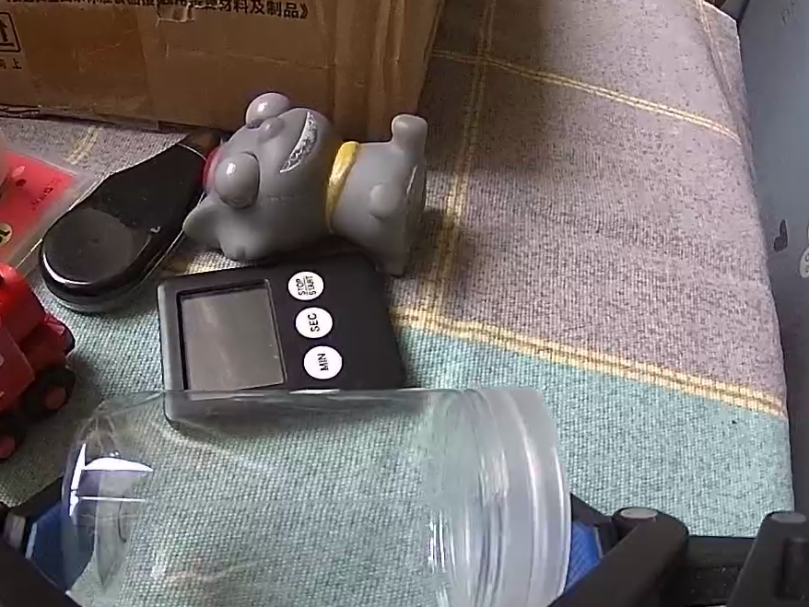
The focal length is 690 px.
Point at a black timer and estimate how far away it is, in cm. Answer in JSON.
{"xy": [298, 327], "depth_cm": 20.2}
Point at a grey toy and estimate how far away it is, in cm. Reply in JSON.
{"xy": [283, 186], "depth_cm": 20.2}
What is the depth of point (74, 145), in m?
0.262
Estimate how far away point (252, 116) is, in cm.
21.6
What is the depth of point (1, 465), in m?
0.183
